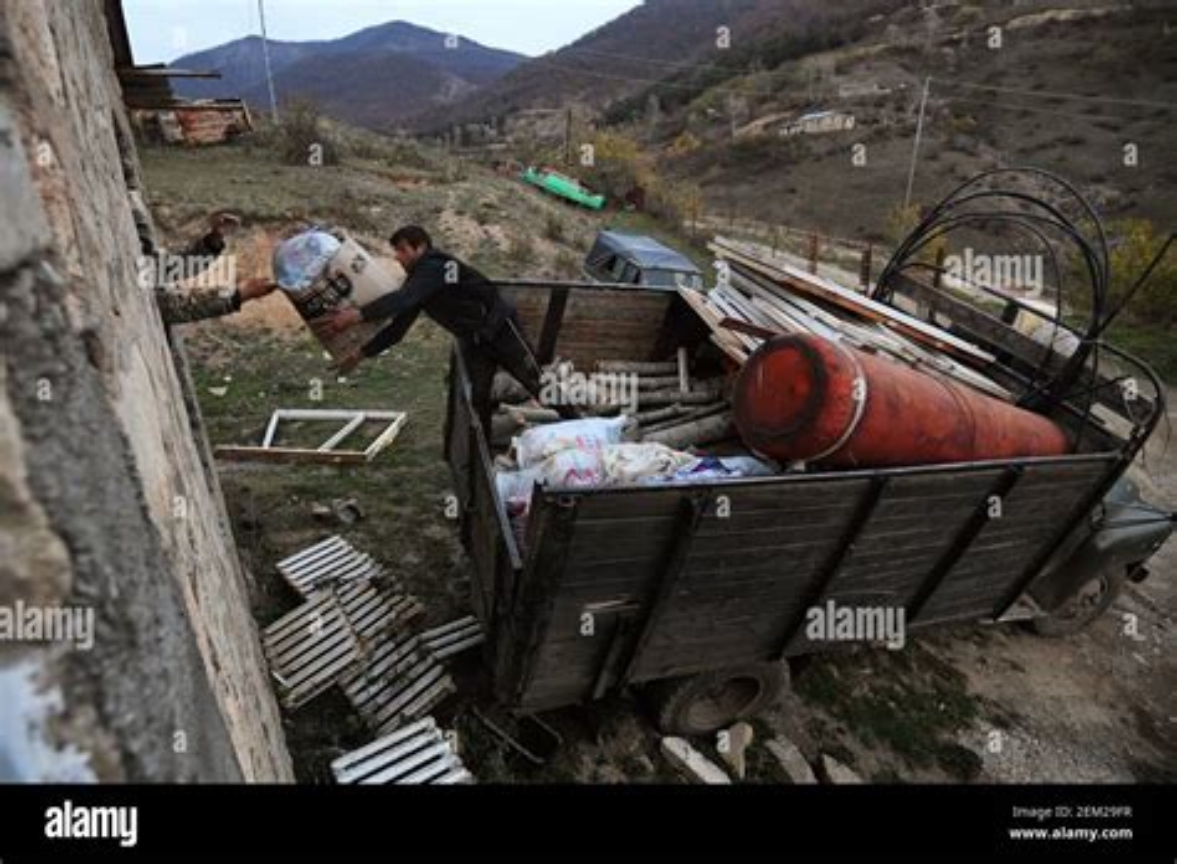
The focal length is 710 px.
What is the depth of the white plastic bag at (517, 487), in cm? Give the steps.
Edges: (494, 477), (541, 477)
True size ≈ 24.5 cm
Size in the image = 541 − 494 = 47 px
Distance = focal length × true size / size in the image = 710 × 24.5 / 47 = 370.1 cm
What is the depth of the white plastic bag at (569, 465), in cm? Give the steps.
Edges: (542, 468), (604, 467)
True size ≈ 31.7 cm
Size in the image = √((604 − 542)² + (468 − 467)²) = 62 px
Distance = focal length × true size / size in the image = 710 × 31.7 / 62 = 363.0 cm
